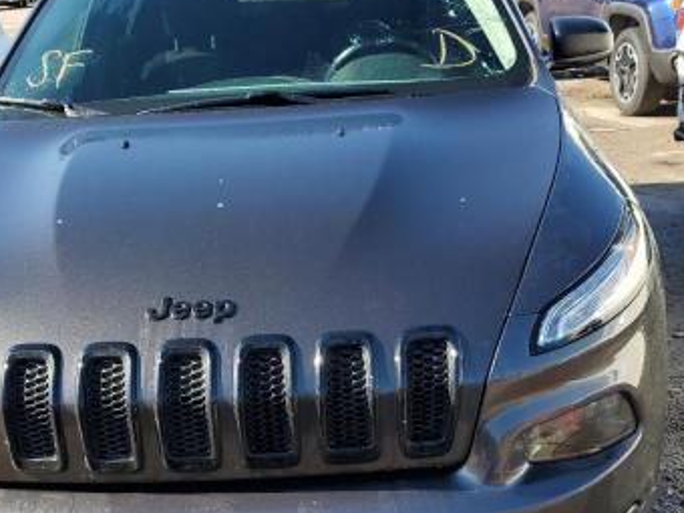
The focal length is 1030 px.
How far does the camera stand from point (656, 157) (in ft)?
25.8

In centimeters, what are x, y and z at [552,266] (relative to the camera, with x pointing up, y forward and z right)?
(-2, 215, 43)

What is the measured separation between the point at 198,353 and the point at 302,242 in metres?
0.38

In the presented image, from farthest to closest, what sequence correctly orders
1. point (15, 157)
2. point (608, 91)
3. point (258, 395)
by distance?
point (608, 91) → point (15, 157) → point (258, 395)

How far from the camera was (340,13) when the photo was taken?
346cm

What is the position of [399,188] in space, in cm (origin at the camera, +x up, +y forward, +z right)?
(15, 238, 13)

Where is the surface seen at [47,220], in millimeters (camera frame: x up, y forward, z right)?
(84, 2342, -679)

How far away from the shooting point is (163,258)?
7.11ft

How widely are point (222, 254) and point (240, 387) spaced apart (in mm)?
365

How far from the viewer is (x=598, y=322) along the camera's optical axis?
208cm

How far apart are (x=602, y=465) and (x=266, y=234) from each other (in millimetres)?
835

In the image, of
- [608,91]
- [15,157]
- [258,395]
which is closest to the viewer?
[258,395]

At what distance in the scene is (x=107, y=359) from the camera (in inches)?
76.9

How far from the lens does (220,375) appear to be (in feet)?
6.31

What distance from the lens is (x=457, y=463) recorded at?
1959 mm

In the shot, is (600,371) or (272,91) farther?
(272,91)

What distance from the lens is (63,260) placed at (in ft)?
7.17

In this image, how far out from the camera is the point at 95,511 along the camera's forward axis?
192 centimetres

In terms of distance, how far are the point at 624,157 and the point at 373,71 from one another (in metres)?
5.12

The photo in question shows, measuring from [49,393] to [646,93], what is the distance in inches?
323

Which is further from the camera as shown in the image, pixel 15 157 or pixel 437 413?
pixel 15 157

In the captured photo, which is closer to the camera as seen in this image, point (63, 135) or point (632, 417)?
point (632, 417)

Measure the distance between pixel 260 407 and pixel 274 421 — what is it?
4cm
